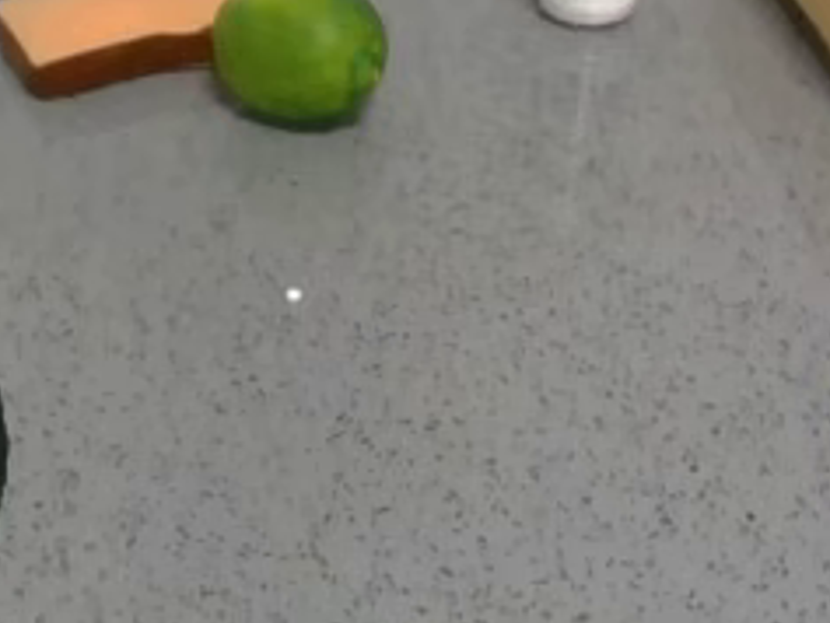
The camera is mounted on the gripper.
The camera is 263 millimeters above the countertop.
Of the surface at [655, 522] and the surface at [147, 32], the surface at [147, 32] is higher.
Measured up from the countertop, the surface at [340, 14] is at 49 millimeters.
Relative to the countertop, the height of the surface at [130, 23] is 21 millimeters.
